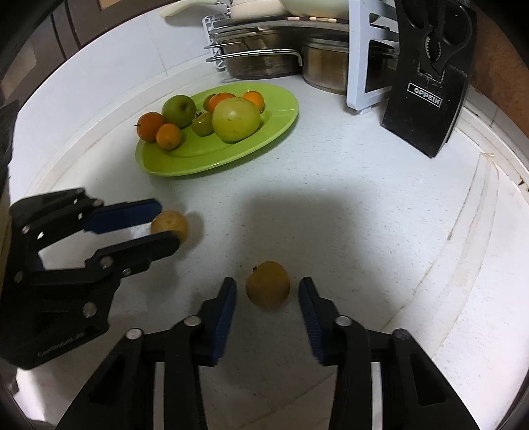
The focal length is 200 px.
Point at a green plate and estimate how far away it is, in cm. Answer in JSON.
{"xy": [199, 154], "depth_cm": 20.4}
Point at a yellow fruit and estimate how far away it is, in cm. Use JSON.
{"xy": [268, 282], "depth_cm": 11.1}
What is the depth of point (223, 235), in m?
0.16
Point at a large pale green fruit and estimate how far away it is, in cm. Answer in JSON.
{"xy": [235, 117], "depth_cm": 17.3}
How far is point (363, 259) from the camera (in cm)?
13.2
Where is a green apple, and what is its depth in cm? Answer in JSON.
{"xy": [179, 111], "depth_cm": 22.1}
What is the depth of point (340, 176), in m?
0.17
